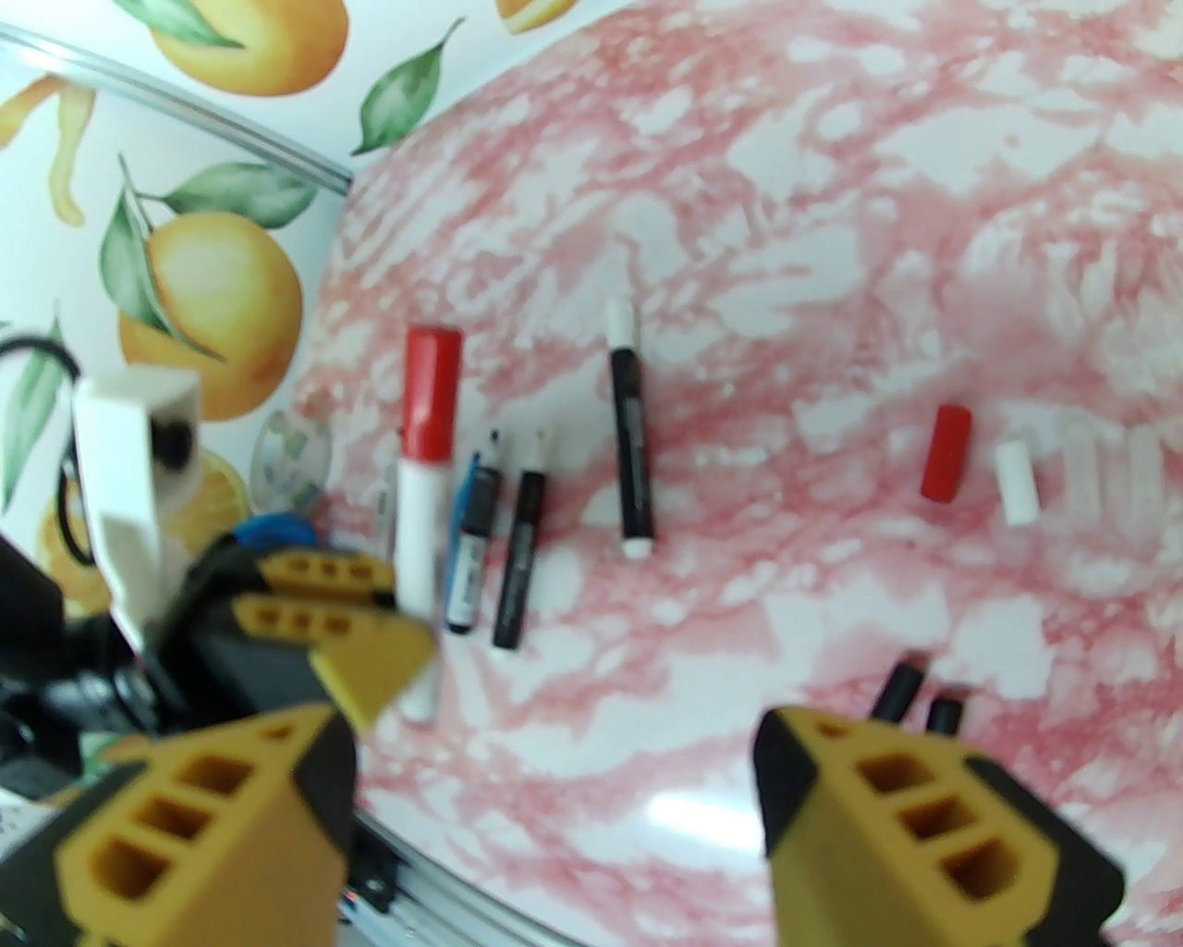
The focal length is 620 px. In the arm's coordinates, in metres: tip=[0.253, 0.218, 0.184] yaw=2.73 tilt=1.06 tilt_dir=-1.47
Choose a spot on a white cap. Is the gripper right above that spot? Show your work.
White cap: pixel (1015, 483)
Going straight down, the gripper lands at: (859, 687)
Offset right in the picture ≈ 0.080 m
Offset up in the picture ≈ 0.065 m
Picture right, in the arm's axes = (cos(yaw), sin(yaw)) = (cos(2.73), sin(2.73)) = (-0.916, 0.400)
Picture up, in the arm's axes = (-sin(yaw), cos(yaw)) = (-0.400, -0.916)
Move = offset right * picture right + offset up * picture up = 0.080 * (-0.916, 0.400) + 0.065 * (-0.400, -0.916) = (-0.099, -0.028) m
New position = tip + move = (0.253, 0.218) + (-0.099, -0.028) = (0.154, 0.190) m
Length of the move = sqrt((-0.099)^2 + (-0.028)^2) = 0.103 m
Lined up (within 0.02 m)? 0.103 >= 0.02, so no
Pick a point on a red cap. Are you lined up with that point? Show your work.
Red cap: pixel (944, 451)
Going straight down, the gripper lands at: (859, 687)
Offset right in the picture ≈ 0.051 m
Offset up in the picture ≈ 0.086 m
Picture right, in the arm's axes = (cos(yaw), sin(yaw)) = (cos(2.73), sin(2.73)) = (-0.916, 0.400)
Picture up, in the arm's axes = (-sin(yaw), cos(yaw)) = (-0.400, -0.916)
Move = offset right * picture right + offset up * picture up = 0.051 * (-0.916, 0.400) + 0.086 * (-0.400, -0.916) = (-0.081, -0.058) m
New position = tip + move = (0.253, 0.218) + (-0.081, -0.058) = (0.172, 0.160) m
Length of the move = sqrt((-0.081)^2 + (-0.058)^2) = 0.100 m
Lined up (within 0.02 m)? 0.100 >= 0.02, so no
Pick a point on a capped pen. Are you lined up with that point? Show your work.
Capped pen: pixel (420, 498)
Going straight down, the gripper lands at: (859, 687)
Offset right in the picture ≈ -0.073 m
Offset up in the picture ≈ 0.063 m
Picture right, in the arm's axes = (cos(yaw), sin(yaw)) = (cos(2.73), sin(2.73)) = (-0.916, 0.400)
Picture up, in the arm's axes = (-sin(yaw), cos(yaw)) = (-0.400, -0.916)
Move = offset right * picture right + offset up * picture up = -0.073 * (-0.916, 0.400) + 0.063 * (-0.400, -0.916) = (0.042, -0.087) m
New position = tip + move = (0.253, 0.218) + (0.042, -0.087) = (0.295, 0.131) m
Length of the move = sqrt(0.042^2 + (-0.087)^2) = 0.097 m
Lined up (within 0.02 m)? 0.097 >= 0.02, so no
